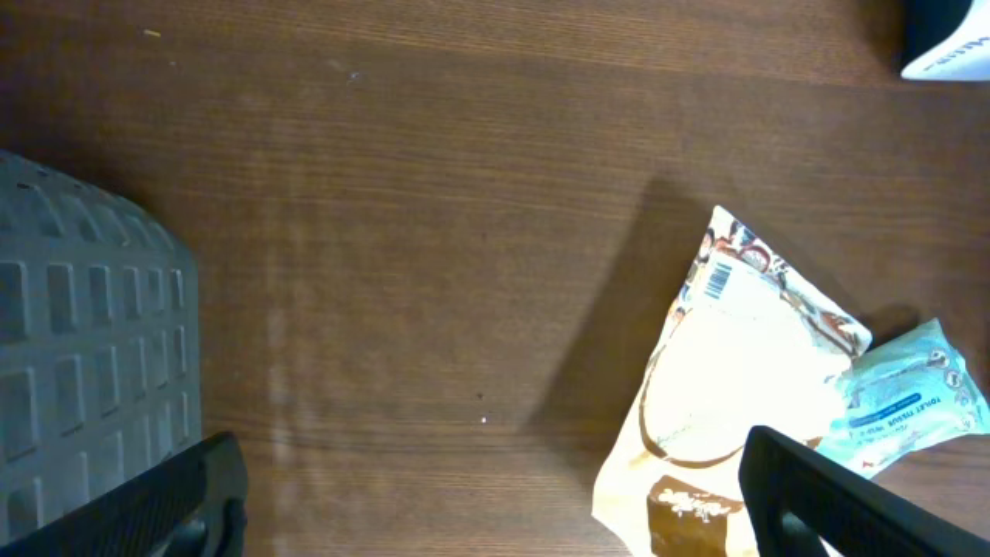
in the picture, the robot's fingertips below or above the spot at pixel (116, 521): Above.
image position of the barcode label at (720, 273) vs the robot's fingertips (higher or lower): Higher.
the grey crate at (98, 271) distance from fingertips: 211 mm.
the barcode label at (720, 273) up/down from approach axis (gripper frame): Down by 66 mm.
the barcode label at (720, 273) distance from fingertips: 273 mm.
